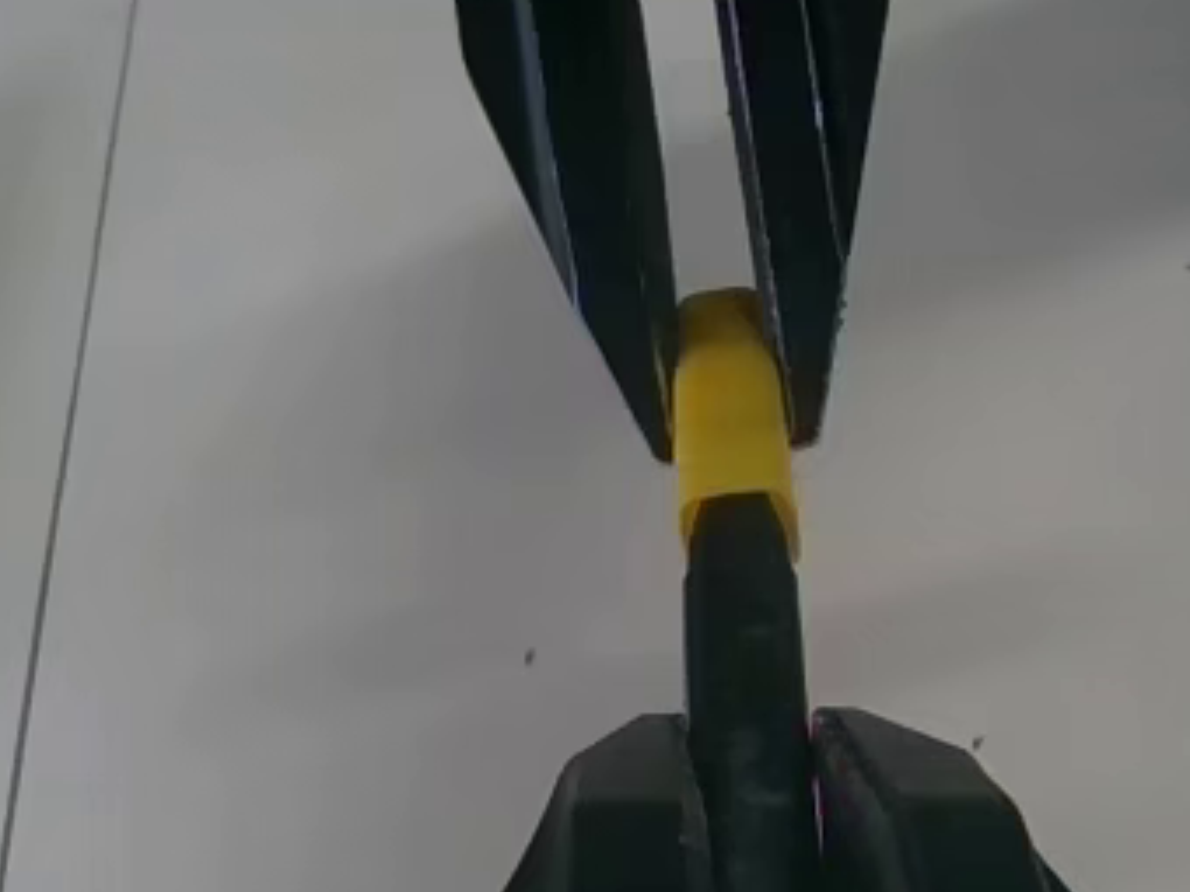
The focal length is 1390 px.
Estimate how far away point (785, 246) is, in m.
0.123
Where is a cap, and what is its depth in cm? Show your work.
Location: (722, 425)
Edges: (670, 433), (784, 421)
Size in the image = √((784 − 670)² + (433 − 421)²) = 115 px
Actual size ≈ 1.0 cm
Distance from the camera = focal length × actual size / size in the image = 1390 × 1.0 / 115 = 12.1 cm
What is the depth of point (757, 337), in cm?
12.8
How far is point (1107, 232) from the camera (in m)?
0.211
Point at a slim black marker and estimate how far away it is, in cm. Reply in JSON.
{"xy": [736, 631], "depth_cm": 10.0}
